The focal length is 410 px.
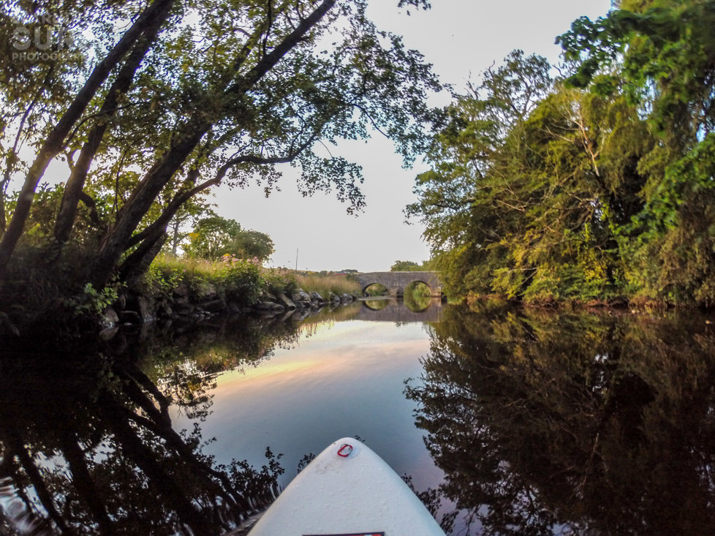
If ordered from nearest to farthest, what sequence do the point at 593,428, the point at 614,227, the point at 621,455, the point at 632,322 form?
the point at 621,455, the point at 593,428, the point at 632,322, the point at 614,227

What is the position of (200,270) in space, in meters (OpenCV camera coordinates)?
(-5.05, 0.07, 13.07)

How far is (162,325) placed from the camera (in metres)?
9.47

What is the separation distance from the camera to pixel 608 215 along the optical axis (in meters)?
11.9

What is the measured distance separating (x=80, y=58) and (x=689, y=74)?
8.61 meters

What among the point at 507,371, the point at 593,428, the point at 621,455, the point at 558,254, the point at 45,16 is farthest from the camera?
the point at 558,254

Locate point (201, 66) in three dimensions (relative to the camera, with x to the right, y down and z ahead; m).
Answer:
(-2.27, -2.94, 5.91)

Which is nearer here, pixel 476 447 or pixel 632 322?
pixel 476 447

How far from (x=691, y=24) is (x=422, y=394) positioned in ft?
14.2

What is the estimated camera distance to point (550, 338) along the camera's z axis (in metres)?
6.69

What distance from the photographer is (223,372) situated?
4812mm

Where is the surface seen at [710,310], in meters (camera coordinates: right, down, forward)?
(8.81, 1.06, 10.11)

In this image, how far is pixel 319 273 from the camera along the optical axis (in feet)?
113

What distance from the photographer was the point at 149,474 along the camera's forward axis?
83.3 inches

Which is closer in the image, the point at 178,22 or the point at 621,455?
the point at 621,455

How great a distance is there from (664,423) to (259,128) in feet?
19.2

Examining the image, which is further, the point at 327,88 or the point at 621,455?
the point at 327,88

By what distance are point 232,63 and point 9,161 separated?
134 inches

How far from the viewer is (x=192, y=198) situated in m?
9.20

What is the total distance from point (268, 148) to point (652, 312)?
10.4 meters

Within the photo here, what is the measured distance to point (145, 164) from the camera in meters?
7.79

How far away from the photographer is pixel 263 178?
340 inches

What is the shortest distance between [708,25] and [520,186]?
11.3 metres
